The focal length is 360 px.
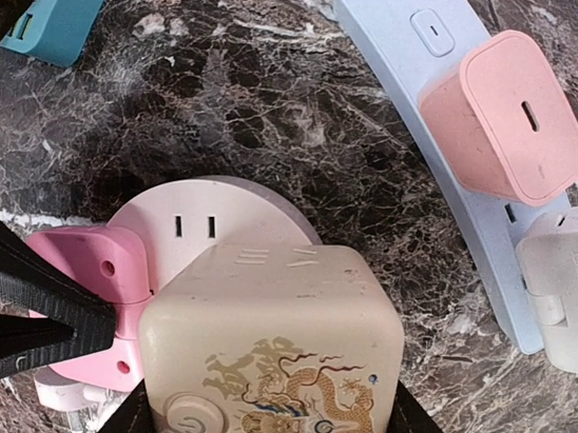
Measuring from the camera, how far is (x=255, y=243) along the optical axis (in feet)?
0.395

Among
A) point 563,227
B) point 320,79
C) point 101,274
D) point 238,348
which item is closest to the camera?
point 238,348

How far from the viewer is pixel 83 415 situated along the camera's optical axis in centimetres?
17.9

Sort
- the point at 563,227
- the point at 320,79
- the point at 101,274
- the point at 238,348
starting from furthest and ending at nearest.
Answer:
1. the point at 320,79
2. the point at 101,274
3. the point at 563,227
4. the point at 238,348

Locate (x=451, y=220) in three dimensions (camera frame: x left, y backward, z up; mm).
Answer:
(-71, -146, -2)

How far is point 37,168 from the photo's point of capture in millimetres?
159

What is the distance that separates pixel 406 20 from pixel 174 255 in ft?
0.392

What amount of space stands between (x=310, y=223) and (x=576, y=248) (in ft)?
0.335

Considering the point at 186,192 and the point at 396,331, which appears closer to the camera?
the point at 396,331

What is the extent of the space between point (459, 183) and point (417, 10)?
0.210 feet

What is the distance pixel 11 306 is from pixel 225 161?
0.168 meters

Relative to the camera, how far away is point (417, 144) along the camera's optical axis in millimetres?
143

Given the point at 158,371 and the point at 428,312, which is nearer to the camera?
the point at 158,371

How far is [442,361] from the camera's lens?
0.156m

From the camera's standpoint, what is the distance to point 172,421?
0.070m

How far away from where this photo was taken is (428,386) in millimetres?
158

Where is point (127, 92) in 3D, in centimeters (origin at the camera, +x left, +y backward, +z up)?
(7.5, -15.0, 5.8)

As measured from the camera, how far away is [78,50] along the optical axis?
0.145 m

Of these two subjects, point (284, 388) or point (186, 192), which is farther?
point (186, 192)

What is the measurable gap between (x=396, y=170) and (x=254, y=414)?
11.1 cm

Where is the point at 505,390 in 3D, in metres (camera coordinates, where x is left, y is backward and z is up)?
(-0.118, -0.156, -0.093)

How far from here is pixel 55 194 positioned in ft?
0.525
